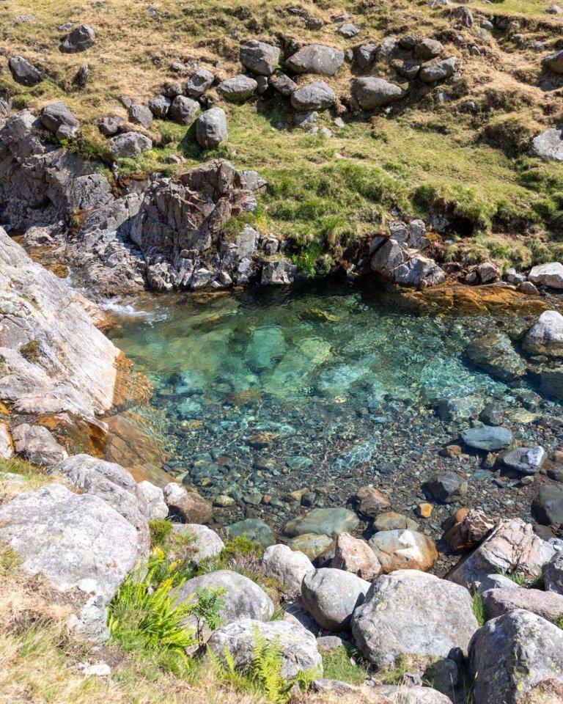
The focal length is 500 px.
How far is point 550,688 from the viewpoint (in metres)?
4.28

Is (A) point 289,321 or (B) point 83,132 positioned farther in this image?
(B) point 83,132

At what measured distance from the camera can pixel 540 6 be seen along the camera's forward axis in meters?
28.7

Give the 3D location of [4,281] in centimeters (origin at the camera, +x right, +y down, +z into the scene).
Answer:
(-617, -156, 1116)

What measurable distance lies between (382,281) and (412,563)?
39.7 feet

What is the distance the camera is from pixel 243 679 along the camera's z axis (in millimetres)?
4344

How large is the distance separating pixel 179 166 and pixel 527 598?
20.4m

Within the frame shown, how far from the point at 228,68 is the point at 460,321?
775 inches

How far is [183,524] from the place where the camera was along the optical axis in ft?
25.8

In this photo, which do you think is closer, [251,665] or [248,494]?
[251,665]

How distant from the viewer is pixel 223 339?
15.2m

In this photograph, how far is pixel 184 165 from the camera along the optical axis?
2178cm

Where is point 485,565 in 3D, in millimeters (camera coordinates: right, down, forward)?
(3020, 3150, 7406)

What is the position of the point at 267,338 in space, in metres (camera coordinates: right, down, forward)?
(-0.43, -0.41, 15.20)

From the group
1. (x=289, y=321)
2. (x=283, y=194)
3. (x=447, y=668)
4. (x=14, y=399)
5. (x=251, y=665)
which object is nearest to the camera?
(x=251, y=665)

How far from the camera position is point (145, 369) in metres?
13.4

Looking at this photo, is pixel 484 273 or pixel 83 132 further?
pixel 83 132

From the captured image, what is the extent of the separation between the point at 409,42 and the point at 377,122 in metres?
5.20

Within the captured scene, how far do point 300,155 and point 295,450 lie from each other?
16.3 meters

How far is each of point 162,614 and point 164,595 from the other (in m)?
0.26

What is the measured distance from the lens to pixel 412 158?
73.6ft

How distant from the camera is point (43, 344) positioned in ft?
34.3

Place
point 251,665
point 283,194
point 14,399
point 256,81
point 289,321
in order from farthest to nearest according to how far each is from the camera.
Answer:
point 256,81 > point 283,194 > point 289,321 > point 14,399 > point 251,665
